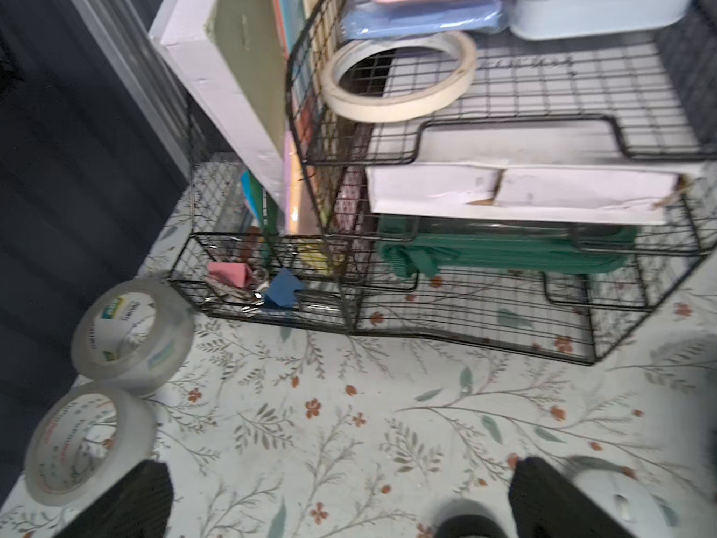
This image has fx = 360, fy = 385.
Tell me which is closer to the gripper: the tape roll @ 363,108 or the white mouse.
The tape roll.

